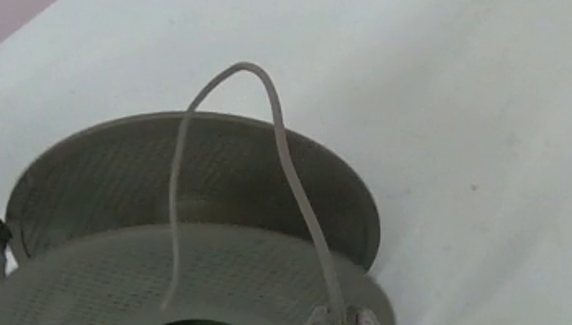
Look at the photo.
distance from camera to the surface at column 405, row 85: 0.580 m
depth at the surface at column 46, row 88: 0.697 m
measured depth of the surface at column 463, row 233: 0.469 m
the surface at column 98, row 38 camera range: 0.731 m
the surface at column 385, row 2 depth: 0.658 m
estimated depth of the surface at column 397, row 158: 0.530 m
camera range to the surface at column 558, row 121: 0.514 m
